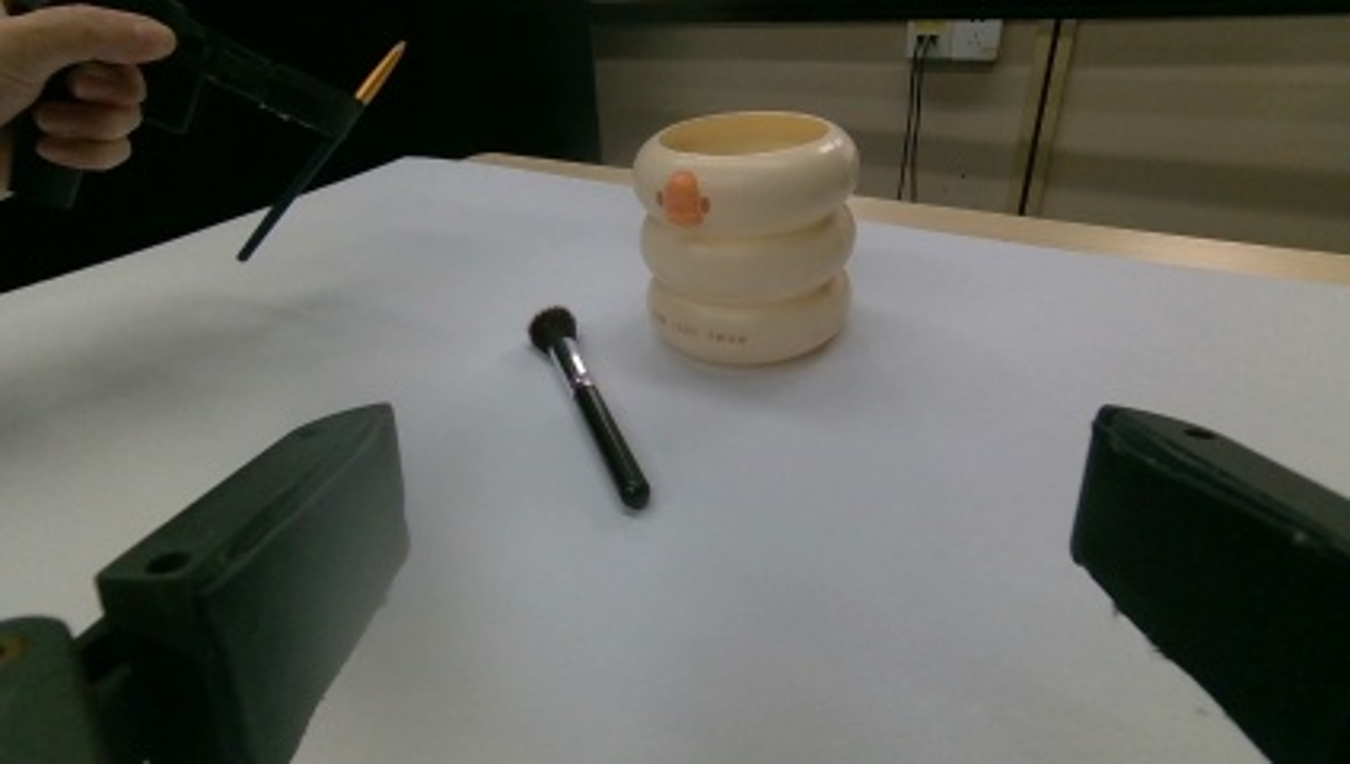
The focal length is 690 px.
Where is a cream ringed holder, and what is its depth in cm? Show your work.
Position in the image: (743, 246)
Edge pixels: (641, 238), (854, 238)
Size in the image = 854 - 641 = 213 px
Real size: about 9.7 cm
Depth = focal length * real size / size in the image = 690 * 9.7 / 213 = 31.4 cm
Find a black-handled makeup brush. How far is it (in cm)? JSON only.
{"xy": [587, 399], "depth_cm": 30.1}
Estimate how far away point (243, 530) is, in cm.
6.1
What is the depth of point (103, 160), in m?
0.33
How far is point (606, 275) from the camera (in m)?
0.43
